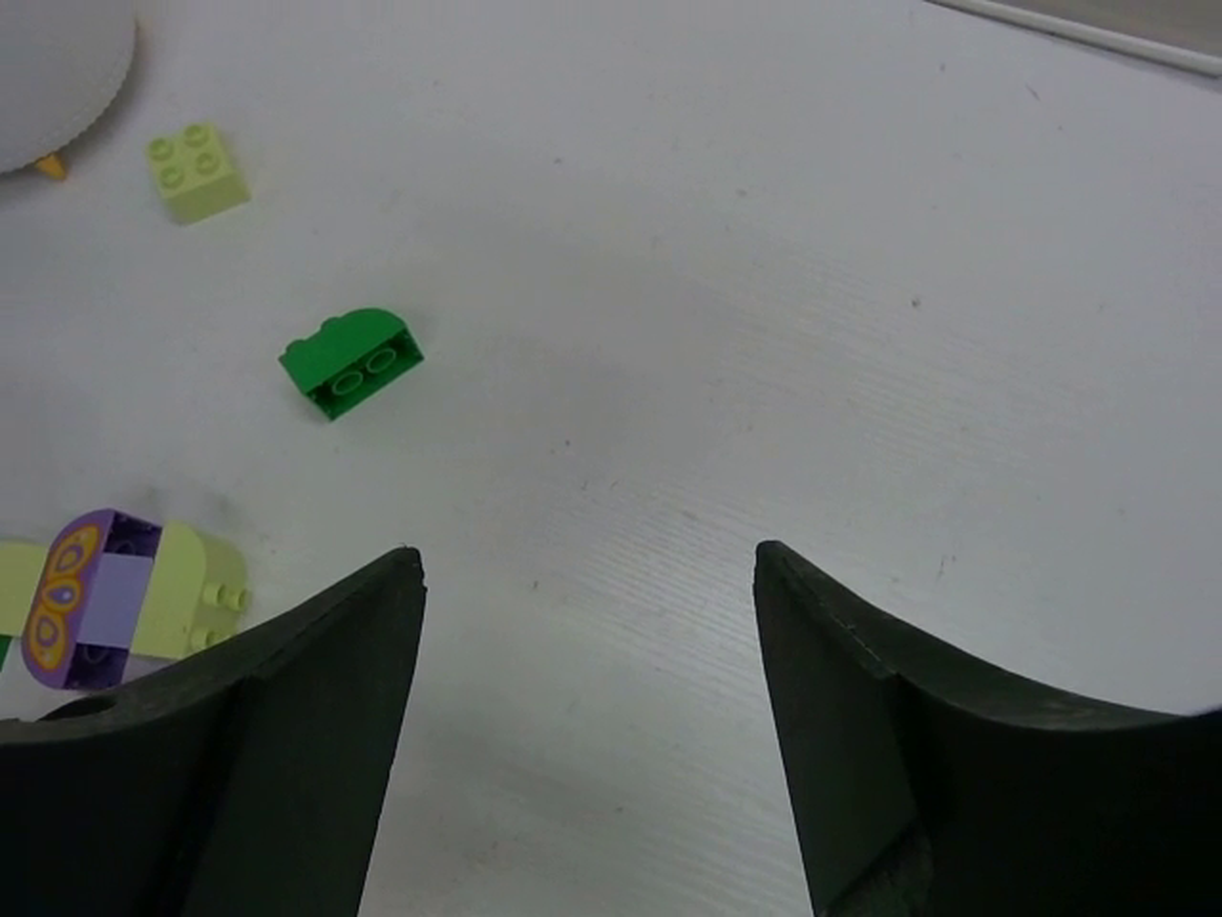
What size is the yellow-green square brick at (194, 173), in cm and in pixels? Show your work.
Actual size ≈ 3.3 cm
Edges: (159, 191), (229, 156)
Apparent size = √((229 - 159)² + (191 - 156)²) = 78 px
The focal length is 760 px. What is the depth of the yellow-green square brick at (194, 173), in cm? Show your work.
Distance from the camera = focal length × actual size / apparent size = 760 × 3.3 / 78 = 32.2 cm
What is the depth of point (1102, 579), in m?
0.294
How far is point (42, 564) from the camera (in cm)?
26.3
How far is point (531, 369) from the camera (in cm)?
31.9
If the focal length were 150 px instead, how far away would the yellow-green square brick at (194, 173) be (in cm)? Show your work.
Distance from the camera = focal length × actual size / apparent size = 150 × 3.3 / 78 = 6.3 cm
